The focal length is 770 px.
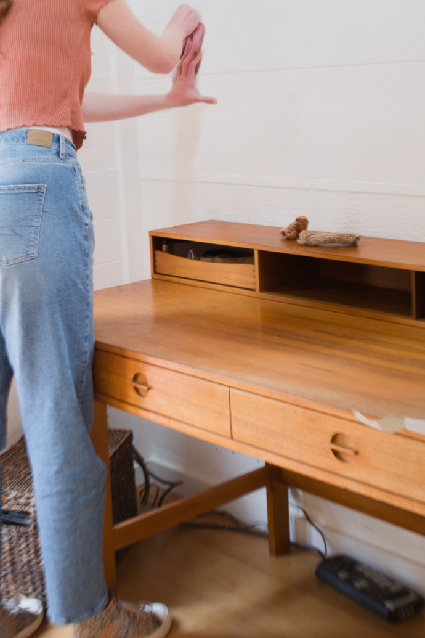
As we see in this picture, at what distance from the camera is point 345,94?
1.81 meters

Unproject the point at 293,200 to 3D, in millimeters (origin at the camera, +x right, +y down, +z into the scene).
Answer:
(211, -308, 2000)

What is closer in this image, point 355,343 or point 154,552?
point 355,343

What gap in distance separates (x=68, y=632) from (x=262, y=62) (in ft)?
4.84

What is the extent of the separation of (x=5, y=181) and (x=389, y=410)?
0.76m

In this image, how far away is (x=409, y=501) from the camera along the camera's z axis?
1.12 meters

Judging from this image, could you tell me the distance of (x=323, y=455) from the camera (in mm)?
1206

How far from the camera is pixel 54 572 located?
1.56 meters

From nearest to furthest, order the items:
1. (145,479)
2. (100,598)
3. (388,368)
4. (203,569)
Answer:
(388,368), (100,598), (203,569), (145,479)

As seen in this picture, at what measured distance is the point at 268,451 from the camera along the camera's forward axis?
1.29 m

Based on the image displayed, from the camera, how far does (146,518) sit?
1.90m

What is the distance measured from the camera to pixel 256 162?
2.06 meters

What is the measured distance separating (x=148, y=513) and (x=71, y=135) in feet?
3.08

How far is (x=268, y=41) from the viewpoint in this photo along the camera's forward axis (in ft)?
6.37

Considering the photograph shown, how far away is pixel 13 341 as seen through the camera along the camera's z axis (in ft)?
4.72

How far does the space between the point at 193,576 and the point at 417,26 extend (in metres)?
1.44

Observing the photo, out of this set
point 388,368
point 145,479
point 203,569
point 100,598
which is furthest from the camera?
point 145,479

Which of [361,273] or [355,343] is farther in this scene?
[361,273]

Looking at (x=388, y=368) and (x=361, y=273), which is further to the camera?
(x=361, y=273)

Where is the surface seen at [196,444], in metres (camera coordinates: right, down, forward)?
(-0.05, 0.40, 2.46)

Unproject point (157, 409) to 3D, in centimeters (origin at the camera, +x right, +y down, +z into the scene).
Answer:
(-11, 17, 150)

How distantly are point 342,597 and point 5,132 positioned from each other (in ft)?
4.37

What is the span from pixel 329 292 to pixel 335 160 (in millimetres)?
346
